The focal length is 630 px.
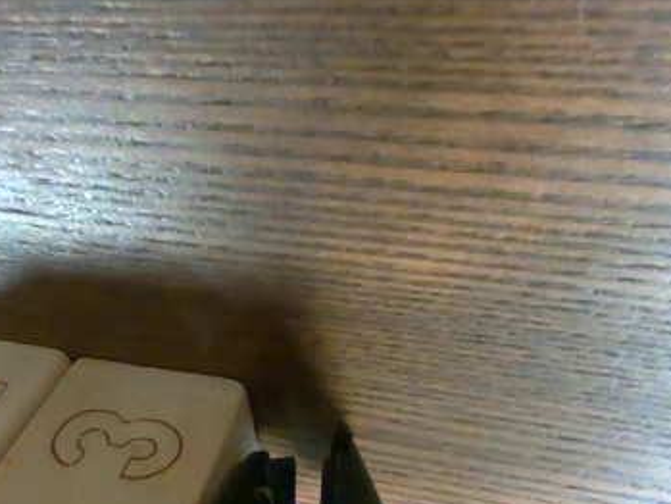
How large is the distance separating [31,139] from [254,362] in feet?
0.138

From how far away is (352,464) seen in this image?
8.6 cm

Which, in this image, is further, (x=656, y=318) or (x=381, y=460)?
(x=381, y=460)

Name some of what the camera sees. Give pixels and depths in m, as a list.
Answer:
- yellow-faced block (122, 464): 0.080 m

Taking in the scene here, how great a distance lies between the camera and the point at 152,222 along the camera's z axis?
0.078 m

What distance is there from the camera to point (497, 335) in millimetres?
77

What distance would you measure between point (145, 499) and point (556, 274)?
5.6 centimetres

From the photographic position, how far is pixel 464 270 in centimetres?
7.3

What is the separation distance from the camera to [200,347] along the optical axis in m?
0.089

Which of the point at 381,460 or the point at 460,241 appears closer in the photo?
the point at 460,241

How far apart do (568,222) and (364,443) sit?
46mm

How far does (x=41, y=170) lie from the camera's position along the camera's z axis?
0.253 feet

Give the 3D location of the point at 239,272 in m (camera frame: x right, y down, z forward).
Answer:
(-0.013, 0.003, 0.080)

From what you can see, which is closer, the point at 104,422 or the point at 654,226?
the point at 654,226

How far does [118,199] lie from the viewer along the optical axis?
0.078 meters

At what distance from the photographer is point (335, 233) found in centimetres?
7.4

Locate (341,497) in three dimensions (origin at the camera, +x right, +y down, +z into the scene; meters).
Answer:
(0.001, 0.031, 0.078)
